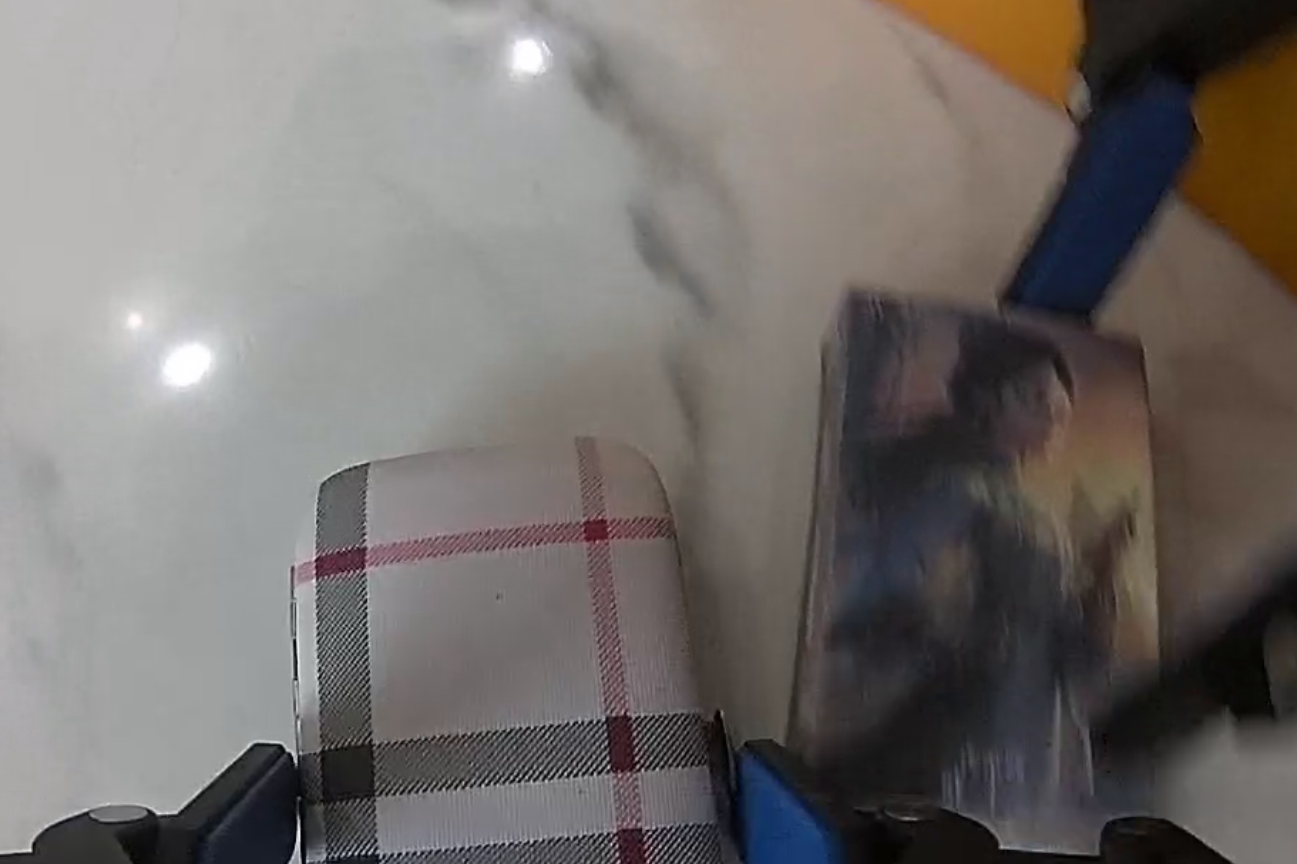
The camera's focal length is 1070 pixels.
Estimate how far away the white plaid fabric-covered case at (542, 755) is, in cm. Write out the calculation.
True size ≈ 6.0 cm
Endpoints: (302, 770), (721, 744)
Size in pixels = sqrt((721 - 302)^2 + (770 - 744)^2) = 420 px
Distance = focal length * true size / size in pixels = 1070 * 6.0 / 420 = 15.3 cm
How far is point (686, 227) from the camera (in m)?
0.235
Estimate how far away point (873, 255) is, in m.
0.229
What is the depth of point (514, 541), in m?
0.158
